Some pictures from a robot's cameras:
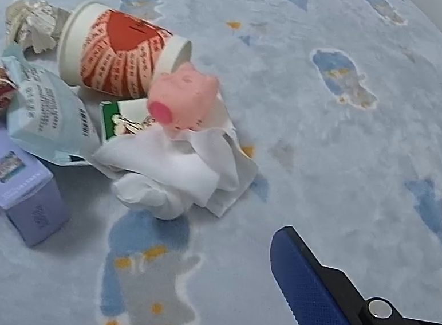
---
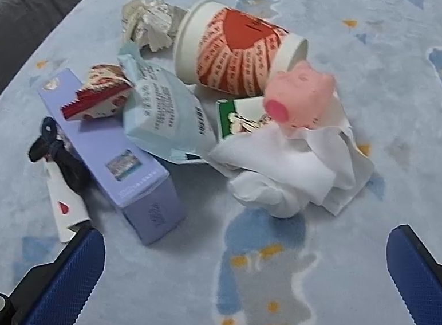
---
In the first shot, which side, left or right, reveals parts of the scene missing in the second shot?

right

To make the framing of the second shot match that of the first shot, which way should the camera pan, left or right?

right

